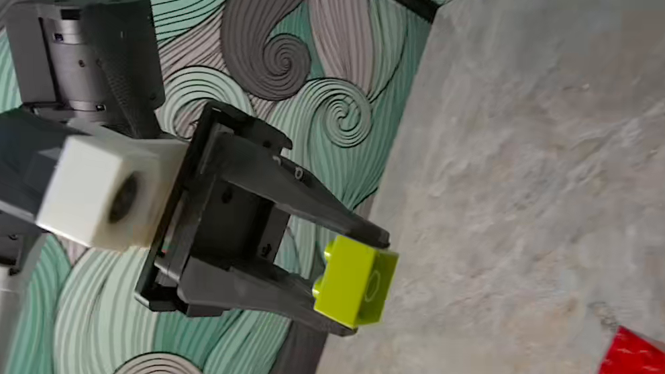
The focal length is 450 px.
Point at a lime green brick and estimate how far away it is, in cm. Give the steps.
Pixel: (349, 292)
Edges: (323, 275), (386, 294)
Size in pixels = √((386 − 323)² + (294 − 275)²) = 66 px
True size ≈ 3.1 cm
Depth = focal length × true size / size in pixels = 450 × 3.1 / 66 = 21.1 cm
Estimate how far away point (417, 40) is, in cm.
89.6
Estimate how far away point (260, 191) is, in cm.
21.8
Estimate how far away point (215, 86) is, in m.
0.777
